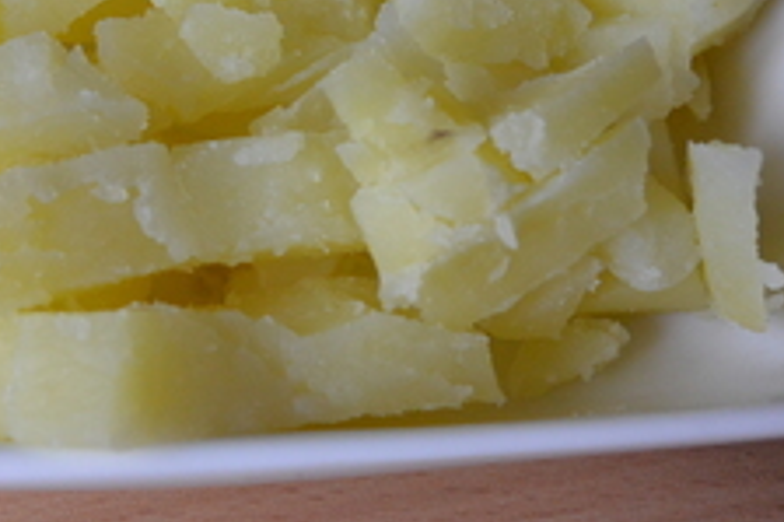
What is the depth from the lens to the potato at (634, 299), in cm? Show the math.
Edges: (580, 304), (708, 293)
True span across the view ≈ 2.0 cm
Span in pixels = √((708 - 580)² + (304 - 293)²) = 128 px
Focal length ≈ 1570 px
Depth = focal length · true span / span in pixels = 1570 · 2.0 / 128 = 24.5 cm
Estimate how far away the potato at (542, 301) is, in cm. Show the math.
Edges: (486, 334), (600, 260)
True span across the view ≈ 2.0 cm
Span in pixels = √((600 - 486)² + (334 - 260)²) = 136 px
Depth = focal length · true span / span in pixels = 1570 · 2.0 / 136 = 23.1 cm
